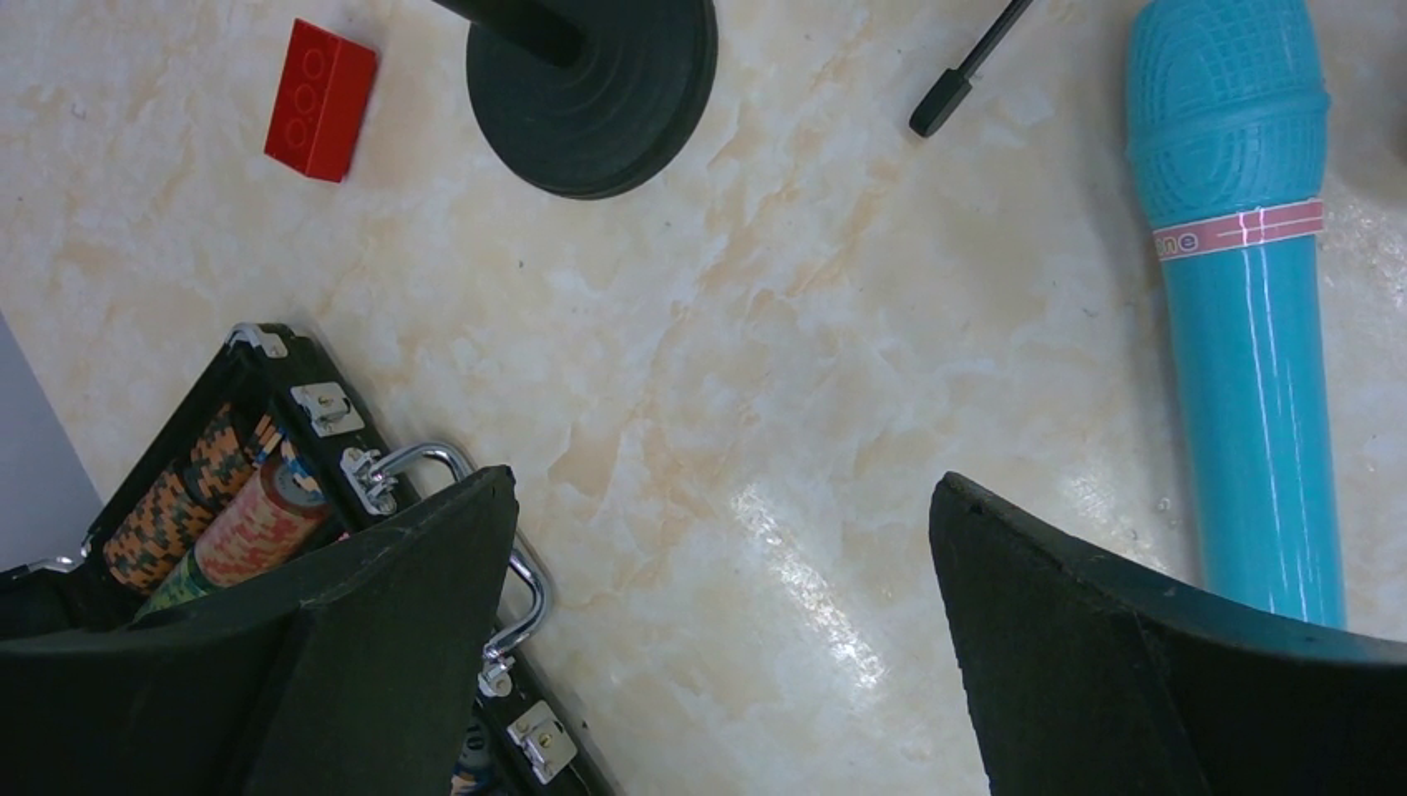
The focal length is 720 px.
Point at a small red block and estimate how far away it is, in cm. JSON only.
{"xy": [321, 100], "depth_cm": 32.3}
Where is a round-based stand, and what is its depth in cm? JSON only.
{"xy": [594, 83], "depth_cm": 27.4}
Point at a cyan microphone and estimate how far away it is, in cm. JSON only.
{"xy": [1246, 332], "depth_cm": 19.0}
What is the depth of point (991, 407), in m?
0.25
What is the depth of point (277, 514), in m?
0.33
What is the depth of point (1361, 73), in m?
0.20
